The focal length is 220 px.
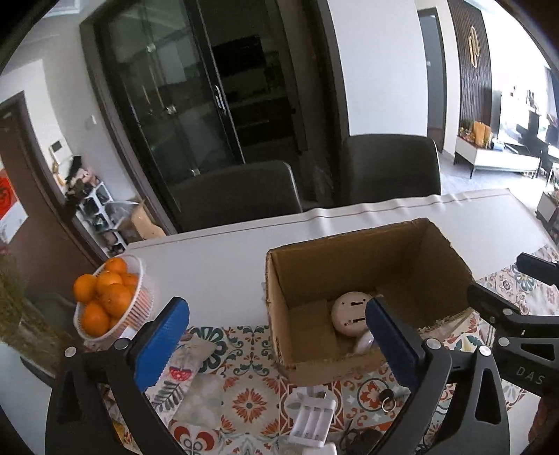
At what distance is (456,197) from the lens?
0.476 meters

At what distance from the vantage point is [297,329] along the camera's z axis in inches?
12.92

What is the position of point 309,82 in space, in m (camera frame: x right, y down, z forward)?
(0.208, -1.021, 1.129)

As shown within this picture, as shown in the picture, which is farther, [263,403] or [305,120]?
[305,120]

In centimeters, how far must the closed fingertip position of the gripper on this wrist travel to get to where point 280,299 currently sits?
16.6

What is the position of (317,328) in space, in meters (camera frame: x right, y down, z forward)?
(0.065, 0.146, 0.322)

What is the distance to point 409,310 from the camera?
30.1 cm

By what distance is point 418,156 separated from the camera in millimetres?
598

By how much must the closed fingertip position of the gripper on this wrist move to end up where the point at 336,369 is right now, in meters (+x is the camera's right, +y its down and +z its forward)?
(0.061, 0.100, 0.054)

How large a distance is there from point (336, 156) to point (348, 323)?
1.420 meters

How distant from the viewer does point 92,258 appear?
1391mm

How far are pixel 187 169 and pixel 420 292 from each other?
158.7 centimetres

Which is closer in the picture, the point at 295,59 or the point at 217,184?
the point at 217,184

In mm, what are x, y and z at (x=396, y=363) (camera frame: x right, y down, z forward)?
(50, 52, 69)

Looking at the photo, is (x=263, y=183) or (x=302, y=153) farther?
(x=302, y=153)

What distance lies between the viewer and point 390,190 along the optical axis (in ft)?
2.184

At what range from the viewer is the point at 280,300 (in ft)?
0.942

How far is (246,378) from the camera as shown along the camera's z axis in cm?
28.8

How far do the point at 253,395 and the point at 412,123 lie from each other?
1.597 meters

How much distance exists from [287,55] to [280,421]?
1.640 meters

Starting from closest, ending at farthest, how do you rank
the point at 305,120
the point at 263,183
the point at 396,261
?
1. the point at 396,261
2. the point at 263,183
3. the point at 305,120

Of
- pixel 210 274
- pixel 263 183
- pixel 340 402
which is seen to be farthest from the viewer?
pixel 263 183

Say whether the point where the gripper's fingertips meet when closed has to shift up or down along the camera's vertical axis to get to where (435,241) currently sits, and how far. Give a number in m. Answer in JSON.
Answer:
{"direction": "up", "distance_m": 0.030}

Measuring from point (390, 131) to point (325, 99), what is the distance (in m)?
0.480

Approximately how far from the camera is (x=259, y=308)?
1.256 ft

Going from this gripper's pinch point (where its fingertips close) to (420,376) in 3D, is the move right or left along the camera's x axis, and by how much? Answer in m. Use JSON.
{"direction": "right", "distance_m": 0.050}

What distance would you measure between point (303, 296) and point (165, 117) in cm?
145.8
